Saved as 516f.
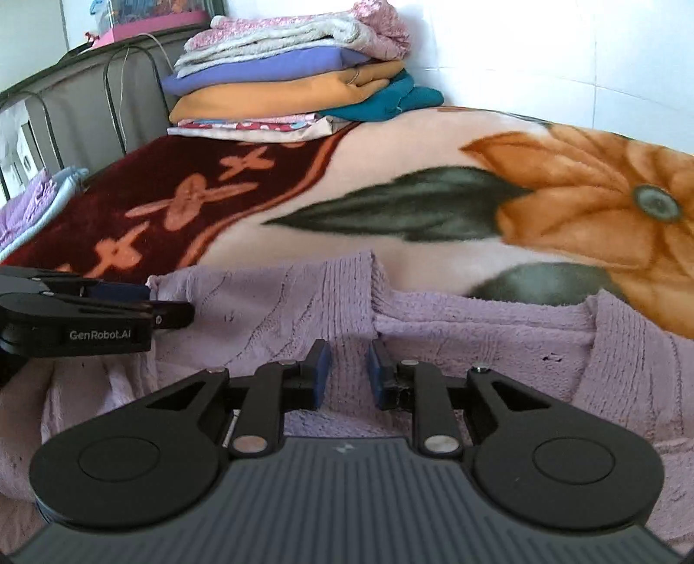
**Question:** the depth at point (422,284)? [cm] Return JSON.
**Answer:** {"value_cm": 18.9}

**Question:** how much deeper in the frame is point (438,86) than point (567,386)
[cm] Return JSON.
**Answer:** {"value_cm": 45.4}

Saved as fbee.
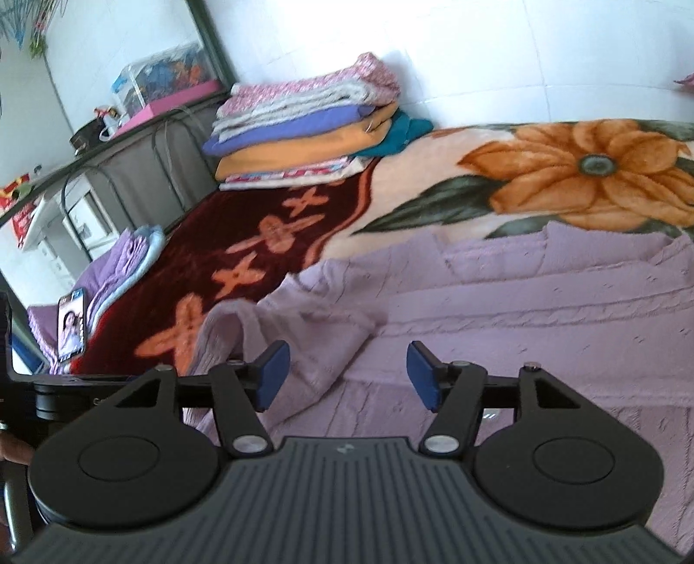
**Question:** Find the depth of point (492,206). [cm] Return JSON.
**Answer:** {"value_cm": 42.9}

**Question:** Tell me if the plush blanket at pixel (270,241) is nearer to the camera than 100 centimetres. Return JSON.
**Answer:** {"value": true}

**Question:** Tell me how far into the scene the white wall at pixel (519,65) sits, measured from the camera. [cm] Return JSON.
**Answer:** {"value_cm": 57.6}

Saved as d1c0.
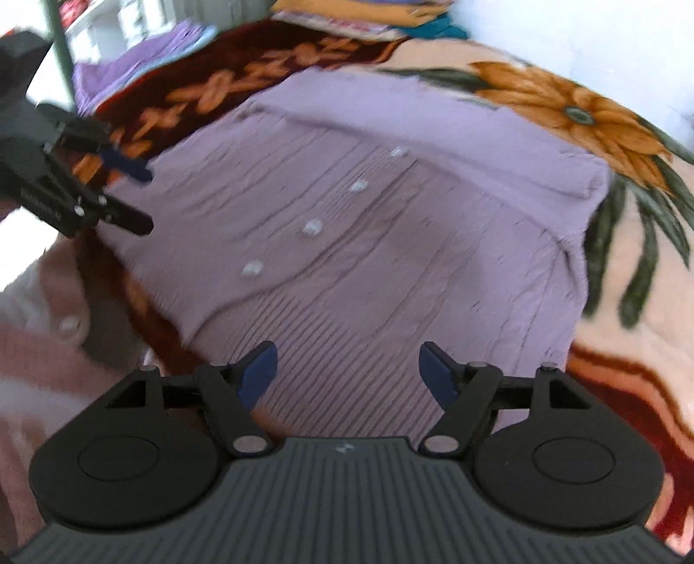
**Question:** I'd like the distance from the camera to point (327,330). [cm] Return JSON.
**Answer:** {"value_cm": 19.6}

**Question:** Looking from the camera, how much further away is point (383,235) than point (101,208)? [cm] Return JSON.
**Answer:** {"value_cm": 8.8}

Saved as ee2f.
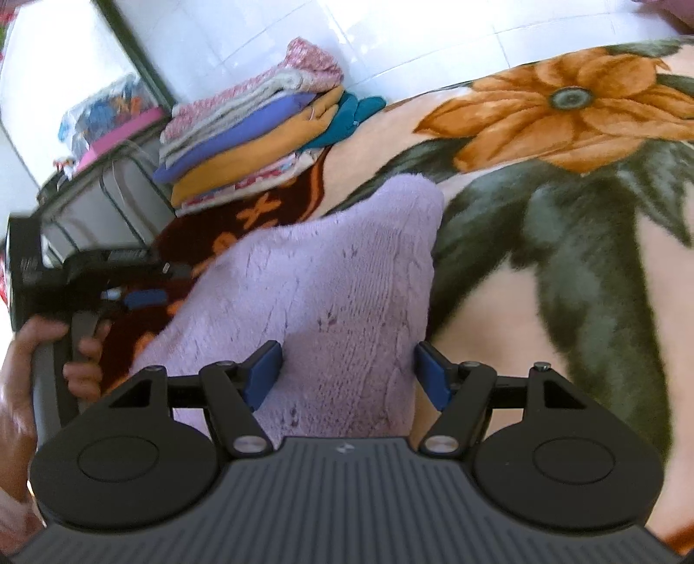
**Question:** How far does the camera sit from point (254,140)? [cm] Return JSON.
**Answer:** {"value_cm": 58.5}

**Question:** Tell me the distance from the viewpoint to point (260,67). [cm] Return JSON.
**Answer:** {"value_cm": 69.5}

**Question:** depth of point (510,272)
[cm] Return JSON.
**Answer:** {"value_cm": 18.5}

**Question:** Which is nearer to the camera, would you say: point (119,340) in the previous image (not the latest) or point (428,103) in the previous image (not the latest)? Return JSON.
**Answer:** {"value": "point (119,340) in the previous image (not the latest)"}

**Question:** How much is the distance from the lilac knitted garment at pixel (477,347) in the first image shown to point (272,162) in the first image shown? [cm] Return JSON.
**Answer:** {"value_cm": 39.2}

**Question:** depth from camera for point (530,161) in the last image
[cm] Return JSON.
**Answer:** {"value_cm": 27.4}

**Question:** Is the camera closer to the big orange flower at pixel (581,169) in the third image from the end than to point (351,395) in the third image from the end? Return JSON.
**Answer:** {"value": false}

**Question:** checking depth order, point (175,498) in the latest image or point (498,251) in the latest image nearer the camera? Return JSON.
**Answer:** {"value": "point (175,498) in the latest image"}

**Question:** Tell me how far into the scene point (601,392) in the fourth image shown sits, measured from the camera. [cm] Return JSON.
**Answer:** {"value_cm": 10.5}

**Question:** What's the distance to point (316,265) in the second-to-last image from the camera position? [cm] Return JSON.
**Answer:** {"value_cm": 23.0}

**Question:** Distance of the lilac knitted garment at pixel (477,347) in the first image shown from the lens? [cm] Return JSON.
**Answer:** {"value_cm": 14.1}

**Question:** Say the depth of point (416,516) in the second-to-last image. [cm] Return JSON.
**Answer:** {"value_cm": 3.8}

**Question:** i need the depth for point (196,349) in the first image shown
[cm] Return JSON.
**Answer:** {"value_cm": 16.6}

